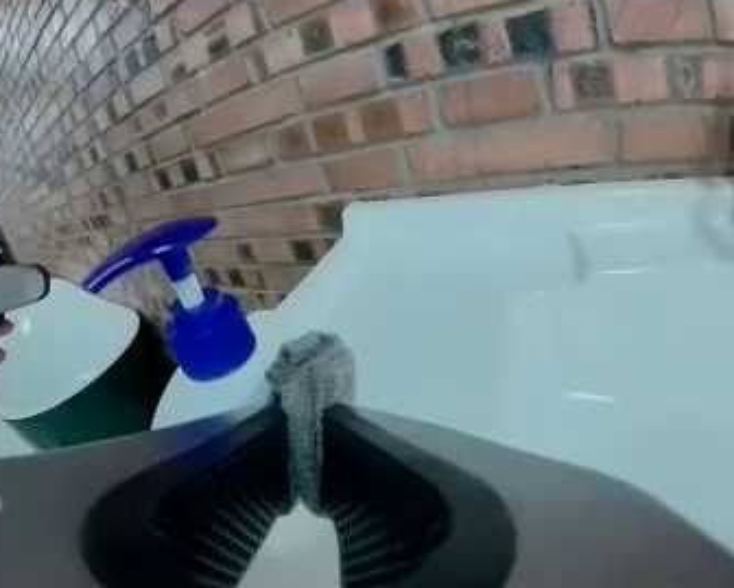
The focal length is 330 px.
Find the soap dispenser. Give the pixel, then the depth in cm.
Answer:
[197, 322], 10.2 cm

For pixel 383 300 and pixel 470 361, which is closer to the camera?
pixel 470 361

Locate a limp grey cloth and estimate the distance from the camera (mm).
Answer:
(311, 374), 108 mm

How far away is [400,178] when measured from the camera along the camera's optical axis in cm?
40.9

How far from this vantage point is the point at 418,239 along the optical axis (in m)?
0.40

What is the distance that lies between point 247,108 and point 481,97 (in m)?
0.32

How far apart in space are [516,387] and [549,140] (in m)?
0.26

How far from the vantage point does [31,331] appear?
3.167ft

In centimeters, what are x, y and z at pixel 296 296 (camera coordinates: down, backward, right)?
(0.3, -34.0, -7.4)

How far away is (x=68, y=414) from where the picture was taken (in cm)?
66.8

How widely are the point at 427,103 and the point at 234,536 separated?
0.40 metres

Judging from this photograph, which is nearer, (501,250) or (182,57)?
(501,250)

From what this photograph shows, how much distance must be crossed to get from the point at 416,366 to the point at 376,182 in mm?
254

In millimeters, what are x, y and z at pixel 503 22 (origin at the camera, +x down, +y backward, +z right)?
(-266, -264, 150)

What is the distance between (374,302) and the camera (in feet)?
1.12

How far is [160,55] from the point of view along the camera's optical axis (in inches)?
15.76

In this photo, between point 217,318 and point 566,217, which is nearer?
point 217,318

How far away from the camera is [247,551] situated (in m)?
0.08

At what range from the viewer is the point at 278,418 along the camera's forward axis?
0.10m
